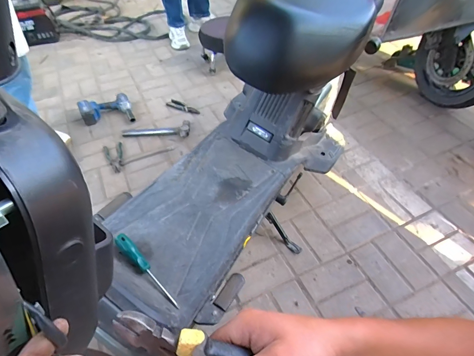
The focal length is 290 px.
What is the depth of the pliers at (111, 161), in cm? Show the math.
Edge pixels: (118, 142), (117, 173)
Actual size across the line of sight: about 13.5 cm
Size in pixels = sqrt((118 - 117)^2 + (173 - 142)^2) = 31 px
Depth = focal length * actual size / size in pixels = 290 * 13.5 / 31 = 126.3 cm
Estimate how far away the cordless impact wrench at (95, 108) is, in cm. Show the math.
Edge pixels: (81, 115), (131, 105)
Actual size across the line of sight: about 25.4 cm
Size in pixels = sqrt((131 - 81)^2 + (115 - 105)^2) = 51 px
Depth = focal length * actual size / size in pixels = 290 * 25.4 / 51 = 144.4 cm
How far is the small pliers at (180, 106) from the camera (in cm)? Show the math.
Edge pixels: (166, 102), (200, 113)
Actual size across the line of sight: about 18.0 cm
Size in pixels = sqrt((200 - 166)^2 + (113 - 102)^2) = 36 px
Depth = focal length * actual size / size in pixels = 290 * 18.0 / 36 = 145.0 cm
